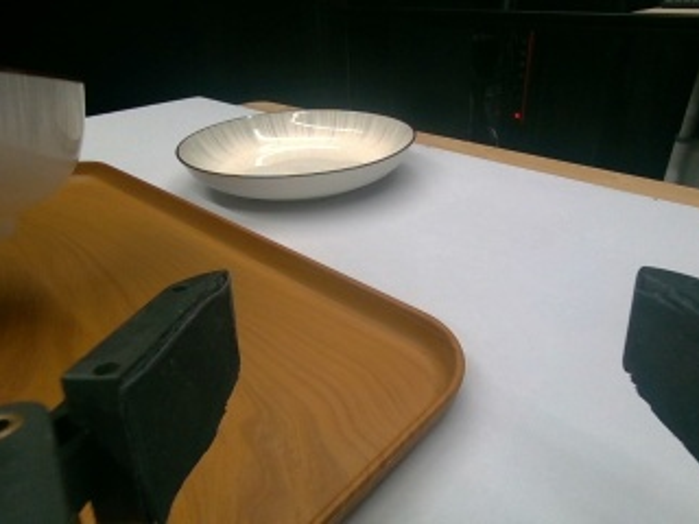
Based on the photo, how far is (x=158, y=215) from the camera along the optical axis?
324 mm

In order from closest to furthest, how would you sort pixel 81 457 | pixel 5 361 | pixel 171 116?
pixel 81 457
pixel 5 361
pixel 171 116

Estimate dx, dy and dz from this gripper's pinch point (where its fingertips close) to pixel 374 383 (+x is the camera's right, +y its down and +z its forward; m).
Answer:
(-0.009, 0.039, 0.067)

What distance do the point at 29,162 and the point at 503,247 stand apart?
0.224 m

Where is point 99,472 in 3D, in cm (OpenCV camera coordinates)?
(-3.3, 2.8, 6.5)

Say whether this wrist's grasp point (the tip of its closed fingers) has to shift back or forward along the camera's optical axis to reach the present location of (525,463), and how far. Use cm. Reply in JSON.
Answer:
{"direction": "forward", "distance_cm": 3.5}

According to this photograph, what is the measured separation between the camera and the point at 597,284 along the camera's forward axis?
22.9cm

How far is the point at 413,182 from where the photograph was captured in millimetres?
361

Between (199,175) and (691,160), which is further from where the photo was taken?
(691,160)

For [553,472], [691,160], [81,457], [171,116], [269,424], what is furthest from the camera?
[691,160]

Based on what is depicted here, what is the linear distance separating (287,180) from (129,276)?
103 millimetres

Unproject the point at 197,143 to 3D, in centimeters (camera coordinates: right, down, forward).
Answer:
(-11.7, -9.3, 38.0)

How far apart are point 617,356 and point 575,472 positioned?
6.4 centimetres

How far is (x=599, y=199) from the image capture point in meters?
0.321

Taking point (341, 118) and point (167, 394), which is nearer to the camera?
point (167, 394)

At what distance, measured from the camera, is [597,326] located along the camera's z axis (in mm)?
202

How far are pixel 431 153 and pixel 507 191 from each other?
99 millimetres

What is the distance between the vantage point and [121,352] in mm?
67

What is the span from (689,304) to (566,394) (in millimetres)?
111

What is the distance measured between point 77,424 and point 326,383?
122 millimetres

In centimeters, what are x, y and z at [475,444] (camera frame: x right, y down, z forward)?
(4.2, 6.1, 15.4)

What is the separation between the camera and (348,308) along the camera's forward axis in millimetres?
219

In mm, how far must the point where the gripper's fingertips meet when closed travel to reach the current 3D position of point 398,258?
152

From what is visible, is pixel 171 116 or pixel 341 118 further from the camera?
pixel 171 116

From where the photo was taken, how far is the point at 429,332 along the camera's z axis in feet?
0.620

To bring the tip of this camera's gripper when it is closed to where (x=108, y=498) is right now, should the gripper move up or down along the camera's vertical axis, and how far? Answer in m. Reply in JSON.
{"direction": "down", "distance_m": 0.025}

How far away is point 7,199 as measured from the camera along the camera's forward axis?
0.603ft
